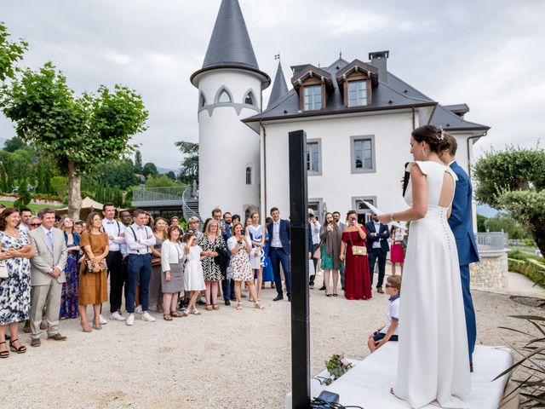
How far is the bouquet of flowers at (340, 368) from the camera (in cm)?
365.2
